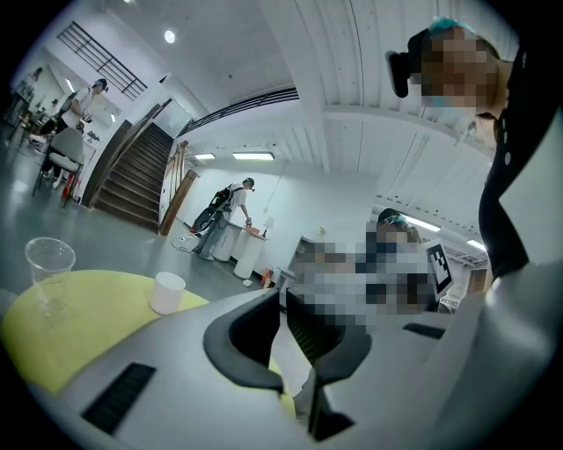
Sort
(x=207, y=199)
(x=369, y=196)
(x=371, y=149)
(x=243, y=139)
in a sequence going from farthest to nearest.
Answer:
(x=207, y=199), (x=243, y=139), (x=369, y=196), (x=371, y=149)

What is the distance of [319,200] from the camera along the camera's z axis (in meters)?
2.285

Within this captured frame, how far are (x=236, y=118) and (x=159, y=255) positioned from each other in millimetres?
2659

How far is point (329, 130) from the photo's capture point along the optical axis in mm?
1647

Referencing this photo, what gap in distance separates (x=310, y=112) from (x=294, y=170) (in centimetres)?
142.9

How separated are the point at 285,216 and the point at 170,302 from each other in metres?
2.242

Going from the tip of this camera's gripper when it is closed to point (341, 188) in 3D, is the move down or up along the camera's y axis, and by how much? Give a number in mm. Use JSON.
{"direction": "up", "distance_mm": 691}

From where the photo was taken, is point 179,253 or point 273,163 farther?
point 273,163

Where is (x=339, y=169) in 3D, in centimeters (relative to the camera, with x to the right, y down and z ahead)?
(114.0, -106.5, 233.3)

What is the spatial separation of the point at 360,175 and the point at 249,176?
2.488 m

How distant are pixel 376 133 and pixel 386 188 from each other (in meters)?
1.280

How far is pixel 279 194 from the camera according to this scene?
8.677 ft

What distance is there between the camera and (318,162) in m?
2.469

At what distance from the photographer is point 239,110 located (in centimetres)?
253.9

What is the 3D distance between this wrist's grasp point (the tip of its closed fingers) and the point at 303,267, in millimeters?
1972

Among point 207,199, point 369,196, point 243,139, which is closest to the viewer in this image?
point 369,196

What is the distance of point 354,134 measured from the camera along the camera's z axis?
1.510 m

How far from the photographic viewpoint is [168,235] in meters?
2.004

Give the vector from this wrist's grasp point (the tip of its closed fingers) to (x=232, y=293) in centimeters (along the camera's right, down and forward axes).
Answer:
(-55.4, 74.1, 124.3)

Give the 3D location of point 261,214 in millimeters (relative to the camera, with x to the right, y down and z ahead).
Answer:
(-388, -187, 2649)

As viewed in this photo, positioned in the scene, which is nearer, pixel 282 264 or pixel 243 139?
pixel 282 264

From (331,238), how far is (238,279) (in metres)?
1.546

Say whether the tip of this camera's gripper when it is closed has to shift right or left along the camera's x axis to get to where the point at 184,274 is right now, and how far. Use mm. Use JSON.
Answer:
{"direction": "left", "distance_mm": 1088}

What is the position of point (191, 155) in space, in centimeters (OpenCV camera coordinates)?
(-319.4, -247.0, 389.2)

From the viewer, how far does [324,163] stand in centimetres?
214.0

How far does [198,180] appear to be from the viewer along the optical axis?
4165 mm

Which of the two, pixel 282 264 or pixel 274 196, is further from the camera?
pixel 274 196
